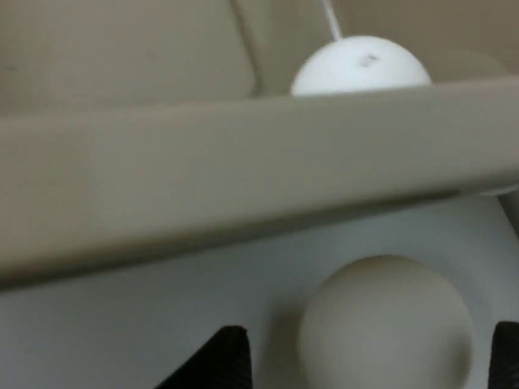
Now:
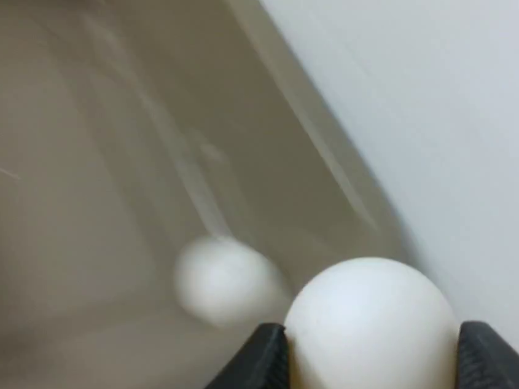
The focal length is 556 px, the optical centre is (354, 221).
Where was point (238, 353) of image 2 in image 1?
on the gripper
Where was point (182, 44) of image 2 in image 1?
out of view
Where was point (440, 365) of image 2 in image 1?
moved
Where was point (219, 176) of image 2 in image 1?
out of view
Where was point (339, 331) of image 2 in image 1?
moved
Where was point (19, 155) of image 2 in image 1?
out of view
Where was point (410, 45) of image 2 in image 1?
out of view
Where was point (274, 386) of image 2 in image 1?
on the gripper
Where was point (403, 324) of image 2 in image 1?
moved
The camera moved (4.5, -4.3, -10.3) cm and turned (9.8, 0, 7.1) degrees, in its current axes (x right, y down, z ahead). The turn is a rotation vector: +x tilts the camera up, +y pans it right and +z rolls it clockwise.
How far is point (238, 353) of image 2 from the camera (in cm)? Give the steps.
In image 1: it moves with the camera, so can't triangulate
Estimated depth: about 10.1 cm
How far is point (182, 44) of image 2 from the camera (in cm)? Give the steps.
In image 1: out of view, so can't triangulate
Estimated depth: about 31.5 cm
